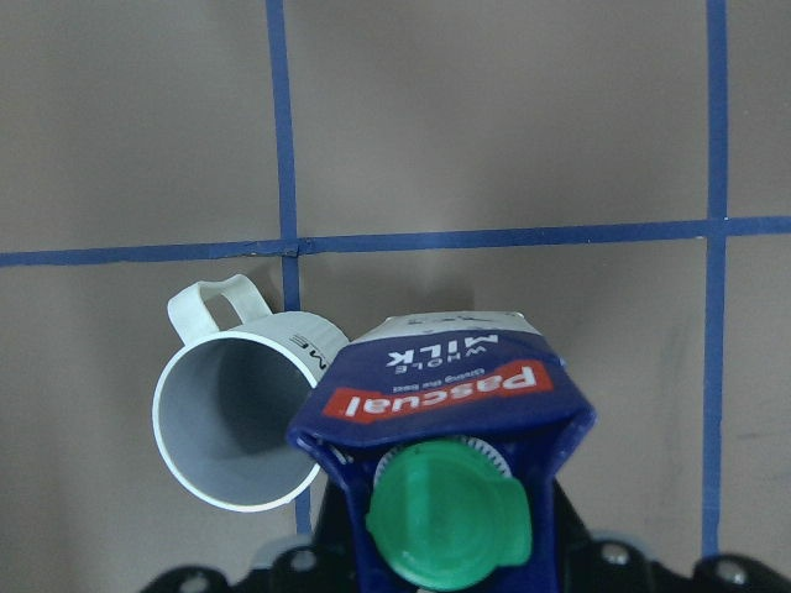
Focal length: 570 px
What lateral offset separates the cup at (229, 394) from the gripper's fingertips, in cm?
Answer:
10.7cm to the left, more or less.
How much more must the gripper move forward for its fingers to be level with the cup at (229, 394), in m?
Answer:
The cup at (229, 394): 0.161m.
